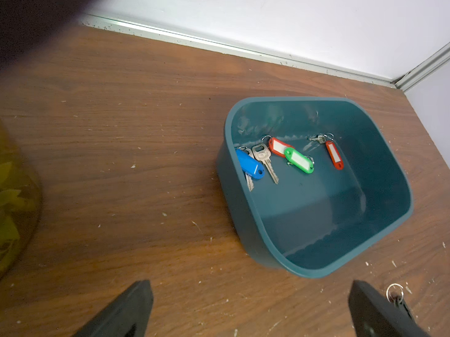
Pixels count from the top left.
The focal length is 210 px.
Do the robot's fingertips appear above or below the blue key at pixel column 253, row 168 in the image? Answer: In the image, the robot's fingertips are below the blue key at pixel column 253, row 168.
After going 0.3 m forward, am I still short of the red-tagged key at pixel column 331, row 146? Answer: No.
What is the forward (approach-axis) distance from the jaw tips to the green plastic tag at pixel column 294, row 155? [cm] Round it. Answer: Measured along the approach axis, the fingertips are short of the green plastic tag at pixel column 294, row 155 by 20 cm.
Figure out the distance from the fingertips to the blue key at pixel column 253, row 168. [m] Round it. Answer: The blue key at pixel column 253, row 168 lies roughly 0.16 m from the fingertips.
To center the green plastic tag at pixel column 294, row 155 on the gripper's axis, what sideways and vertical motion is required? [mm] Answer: The sideways and vertical offset from the gripper's axis to the green plastic tag at pixel column 294, row 155 is 66 mm right and 30 mm down.
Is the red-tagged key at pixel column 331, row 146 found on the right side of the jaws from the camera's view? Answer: Yes.
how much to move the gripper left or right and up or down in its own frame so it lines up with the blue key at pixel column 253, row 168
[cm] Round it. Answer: To center the blue key at pixel column 253, row 168 on the tool axis, the gripper moves 1 cm right and 3 cm down.
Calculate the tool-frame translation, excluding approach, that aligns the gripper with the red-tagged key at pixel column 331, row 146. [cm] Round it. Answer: The alignment correction needed for the red-tagged key at pixel column 331, row 146 in the gripper's frame is 14 cm right and 4 cm down.
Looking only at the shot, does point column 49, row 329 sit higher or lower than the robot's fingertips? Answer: In the shot, point column 49, row 329 appears lower than the robot's fingertips.
